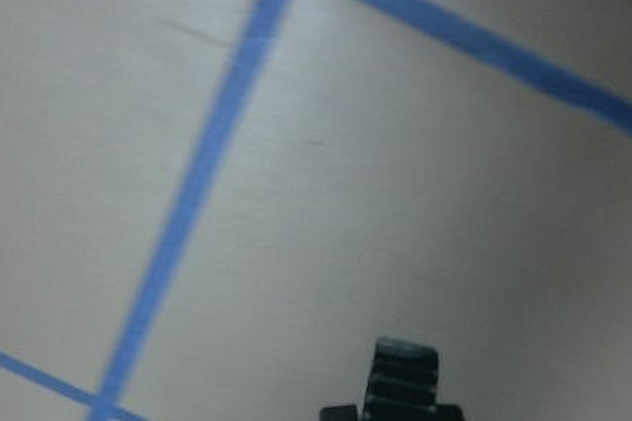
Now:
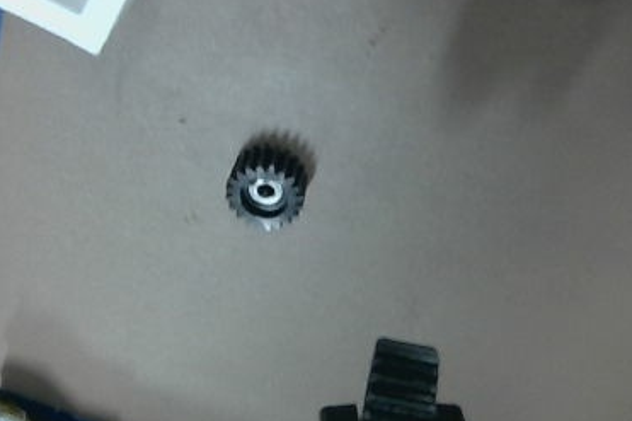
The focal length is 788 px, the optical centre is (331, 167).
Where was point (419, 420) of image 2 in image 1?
on the gripper
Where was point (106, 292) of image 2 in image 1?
out of view
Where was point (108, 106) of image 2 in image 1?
out of view
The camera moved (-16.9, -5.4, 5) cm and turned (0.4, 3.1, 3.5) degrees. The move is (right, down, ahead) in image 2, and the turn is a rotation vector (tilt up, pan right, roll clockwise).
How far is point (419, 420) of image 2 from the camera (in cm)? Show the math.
Same point in image 1: it moves with the camera, so can't triangulate
Depth ≈ 14.5 cm
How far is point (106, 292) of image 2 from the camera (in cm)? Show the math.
Same point in image 1: out of view, so can't triangulate
Depth ≈ 24.2 cm
